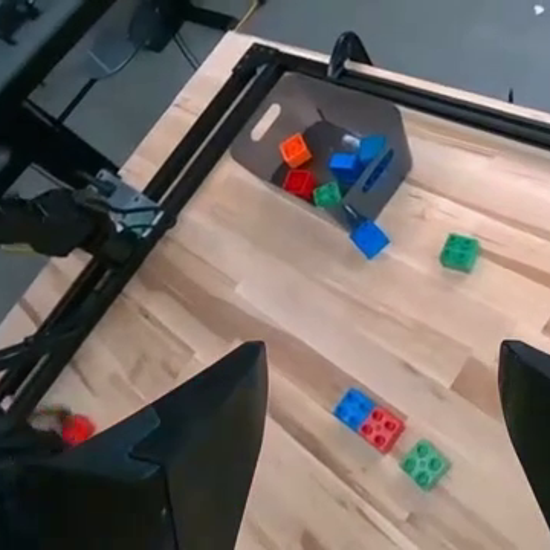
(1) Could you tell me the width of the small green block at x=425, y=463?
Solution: Something like 3.3 cm.
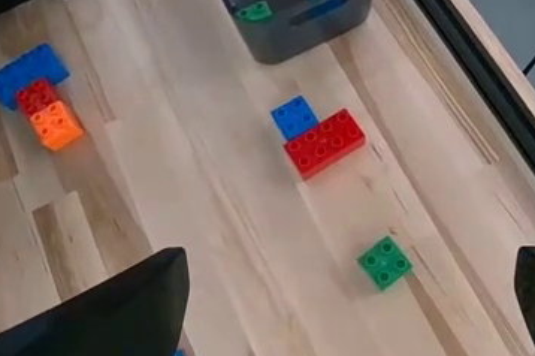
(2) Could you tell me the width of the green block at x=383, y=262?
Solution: Something like 3.2 cm.
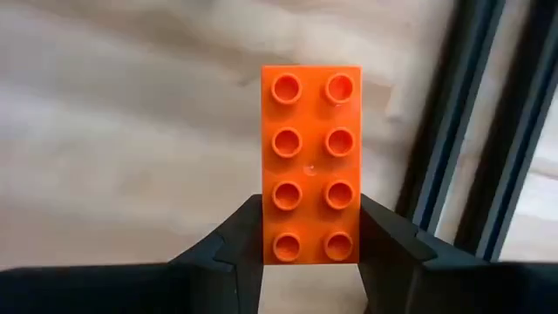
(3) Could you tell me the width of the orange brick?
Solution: Something like 3.0 cm.
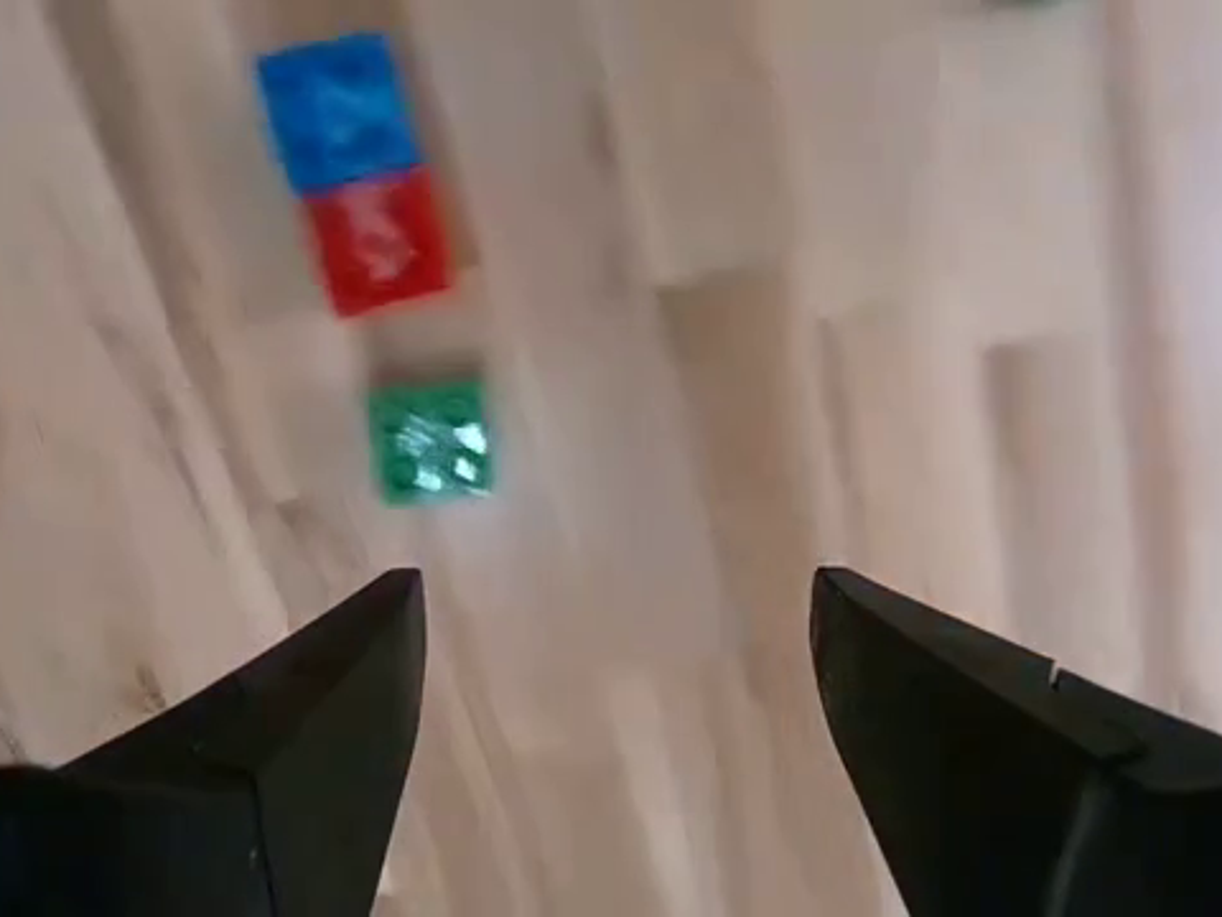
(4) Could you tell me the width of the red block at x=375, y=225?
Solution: Something like 3.1 cm.
